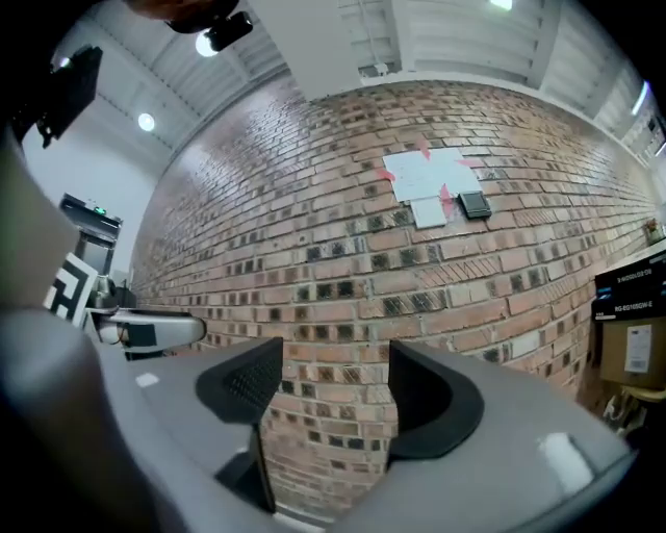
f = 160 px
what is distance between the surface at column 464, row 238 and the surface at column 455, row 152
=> Just about 35.4 centimetres.
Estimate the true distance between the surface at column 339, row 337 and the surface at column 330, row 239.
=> Best guess: 29.2 centimetres.
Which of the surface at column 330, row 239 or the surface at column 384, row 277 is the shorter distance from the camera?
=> Looks like the surface at column 384, row 277.
